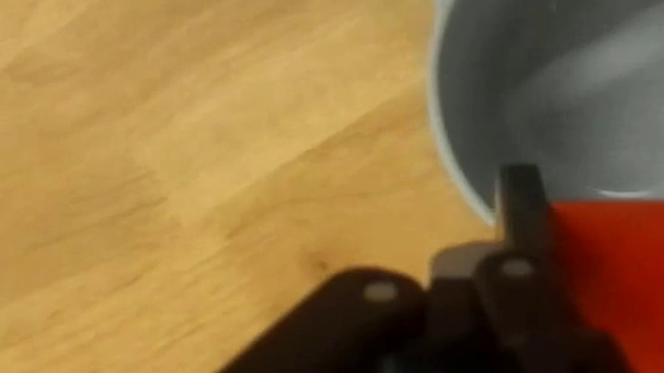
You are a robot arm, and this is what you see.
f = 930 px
the red block seen at 653,305 z distance from camera: 146 mm
the surface at 405,245 depth (from camera): 278 mm
real distance the surface at 80,311 to the red block seen at 653,305: 218 mm
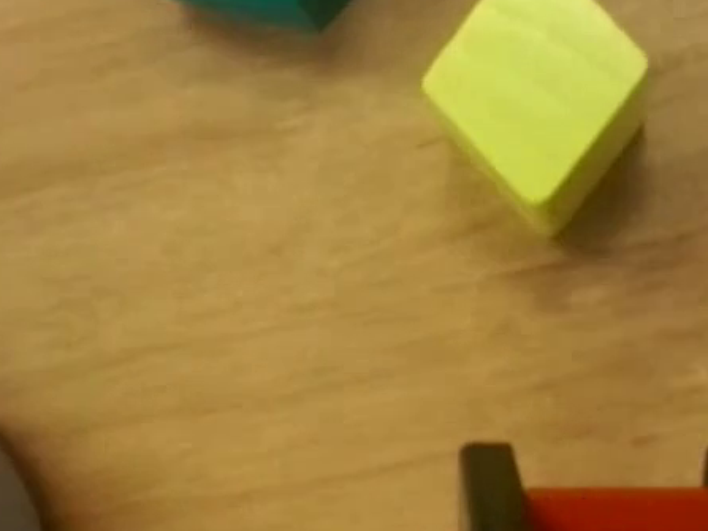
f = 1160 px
the surface at 29,251 z distance from camera: 234 mm
the small yellow wooden cube-like block seen at 532,78 depth (from camera): 181 mm
real distance the surface at 648,42 to the small yellow wooden cube-like block seen at 532,78: 42 mm
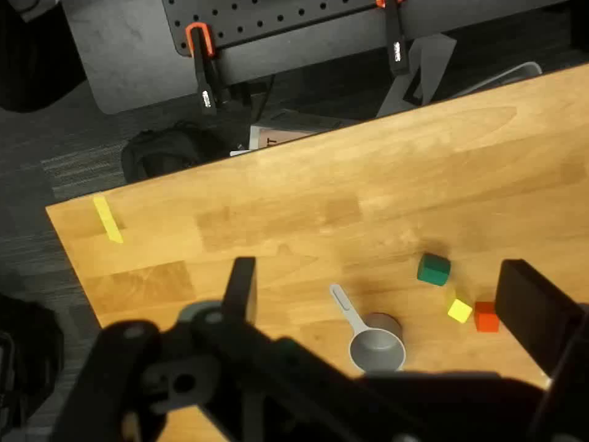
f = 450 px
the green block seen at 434,269 z distance from camera: 638 mm
the cup seen at 377,348 depth (from camera): 739 mm
real distance the green block seen at 434,269 to the cup seen at 377,348: 184 mm
